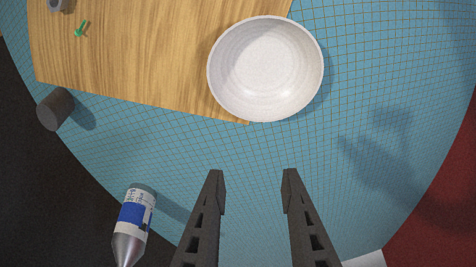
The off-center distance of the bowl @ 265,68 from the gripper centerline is 1.7 centimeters to the right.
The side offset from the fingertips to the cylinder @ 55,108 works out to 29.8 centimeters to the left.
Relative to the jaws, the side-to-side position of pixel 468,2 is 36.3 centimeters to the right.
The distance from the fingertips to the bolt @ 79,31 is 28.8 centimeters.
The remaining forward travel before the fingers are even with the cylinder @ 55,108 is 13.4 centimeters.
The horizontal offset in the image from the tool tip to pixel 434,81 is 32.6 centimeters to the right.
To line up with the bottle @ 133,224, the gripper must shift left.
